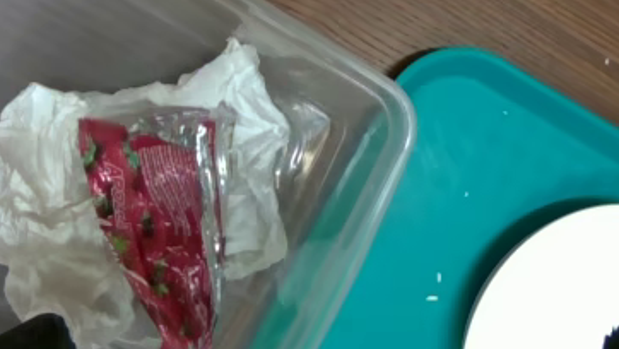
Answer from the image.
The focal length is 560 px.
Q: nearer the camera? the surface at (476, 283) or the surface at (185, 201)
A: surface at (185, 201)
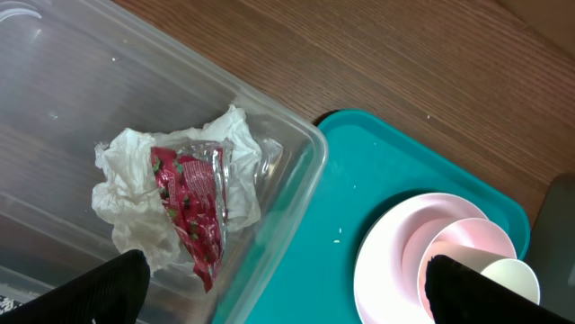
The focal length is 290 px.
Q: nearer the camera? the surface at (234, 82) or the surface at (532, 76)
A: surface at (234, 82)
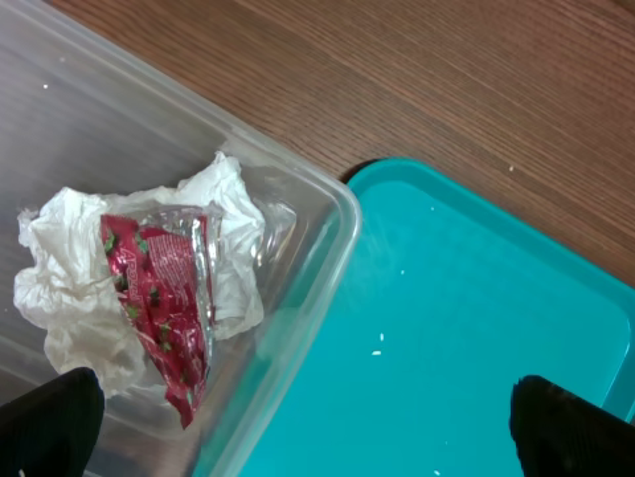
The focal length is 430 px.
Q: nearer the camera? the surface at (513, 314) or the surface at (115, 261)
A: surface at (115, 261)
